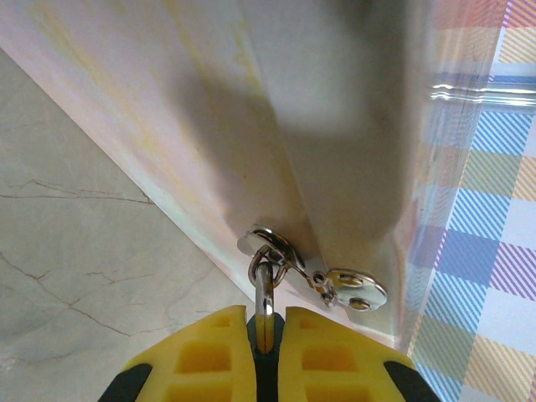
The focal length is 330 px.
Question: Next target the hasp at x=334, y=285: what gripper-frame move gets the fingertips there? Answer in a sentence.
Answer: Relative to the gripper's fingertips, the hasp at x=334, y=285 is positioned 0.7 inches right, 0.8 inches up and 0.2 inches back.

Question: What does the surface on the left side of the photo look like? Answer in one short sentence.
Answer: It is a smooth grey surface with thin reddish-brown veins, like marble.

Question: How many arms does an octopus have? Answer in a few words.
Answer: Eight arms

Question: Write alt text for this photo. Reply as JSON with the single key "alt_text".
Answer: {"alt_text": "A gripper reaches toward a shiny metal latch on a pale panel, with a veined grey surface on one side and a checked pattern on the other."}

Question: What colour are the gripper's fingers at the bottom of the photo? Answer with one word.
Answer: Yellow

